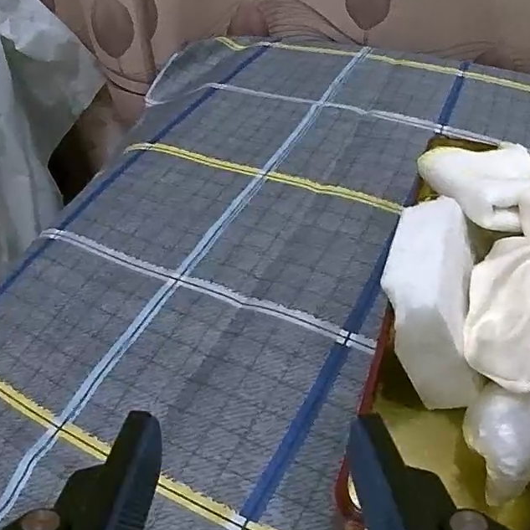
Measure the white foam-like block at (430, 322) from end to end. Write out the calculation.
Real span ~ 9.1 cm
Opposite edges: (421, 203), (438, 409)
Span in the image = sqrt((438 - 421)**2 + (409 - 203)**2) = 207 px
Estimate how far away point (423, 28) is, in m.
0.453
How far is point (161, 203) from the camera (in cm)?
34.4
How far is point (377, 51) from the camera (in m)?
0.479
